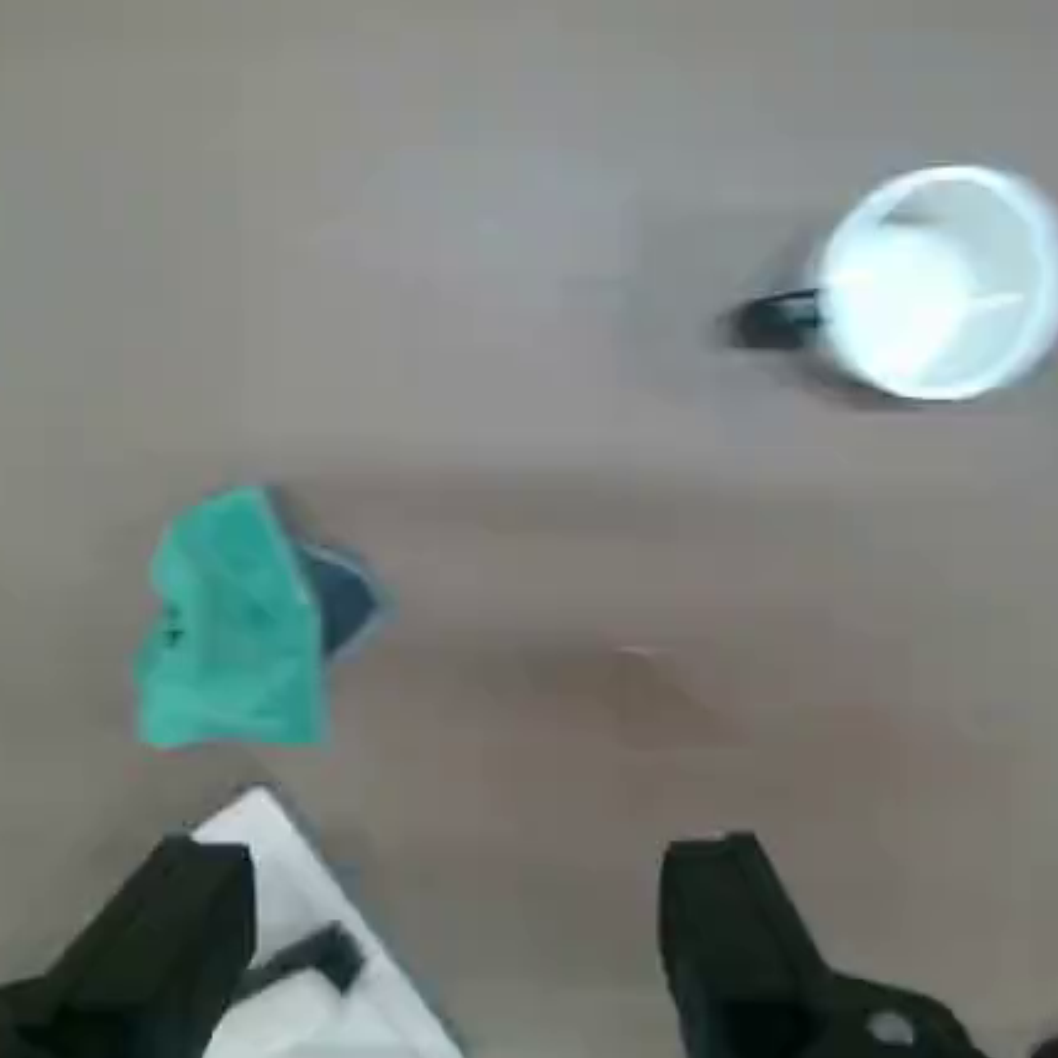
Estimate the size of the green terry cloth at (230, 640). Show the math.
Physical size ≈ 13.6 cm
Opposite edges: (228, 492), (232, 736)
Apparent size = √((232 − 228)² + (736 − 492)²) = 244 px
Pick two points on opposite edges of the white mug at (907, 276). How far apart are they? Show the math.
Physical size ≈ 9.6 cm
Opposite edges: (850, 214), (1005, 383)
Apparent size = √((1005 − 850)² + (383 − 214)²) = 229 px
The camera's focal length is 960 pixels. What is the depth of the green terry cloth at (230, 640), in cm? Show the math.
Depth = focal length × physical size / apparent size = 960 × 13.6 / 244 = 53.5 cm
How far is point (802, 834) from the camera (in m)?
0.54
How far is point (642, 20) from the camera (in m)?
0.45
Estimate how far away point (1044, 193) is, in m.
0.46
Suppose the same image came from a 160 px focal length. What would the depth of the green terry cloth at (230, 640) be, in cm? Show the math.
Depth = focal length × physical size / apparent size = 160 × 13.6 / 244 = 8.9 cm
